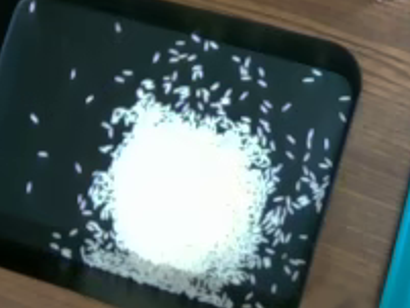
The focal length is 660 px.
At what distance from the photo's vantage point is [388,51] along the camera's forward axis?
417 mm

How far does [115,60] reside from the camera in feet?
1.561

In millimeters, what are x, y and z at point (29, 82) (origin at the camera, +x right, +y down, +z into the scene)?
(-115, -49, 495)

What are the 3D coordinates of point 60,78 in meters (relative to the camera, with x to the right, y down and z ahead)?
(-0.094, -0.052, 0.488)

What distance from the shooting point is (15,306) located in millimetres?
481

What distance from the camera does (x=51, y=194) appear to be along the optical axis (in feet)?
1.579

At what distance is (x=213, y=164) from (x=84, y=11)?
0.141 metres

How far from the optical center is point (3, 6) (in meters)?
0.496

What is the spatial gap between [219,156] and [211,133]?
0.016 meters

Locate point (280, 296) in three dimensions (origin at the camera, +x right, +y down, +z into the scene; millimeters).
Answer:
(49, 91, 422)

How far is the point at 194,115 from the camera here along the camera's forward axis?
453 mm

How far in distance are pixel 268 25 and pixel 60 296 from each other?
0.226 metres

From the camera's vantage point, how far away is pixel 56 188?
48.1 cm

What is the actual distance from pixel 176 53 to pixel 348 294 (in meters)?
0.196

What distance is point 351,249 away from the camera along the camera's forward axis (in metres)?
0.411

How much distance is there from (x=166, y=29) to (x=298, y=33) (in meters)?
0.093

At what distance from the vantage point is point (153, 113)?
1.518ft
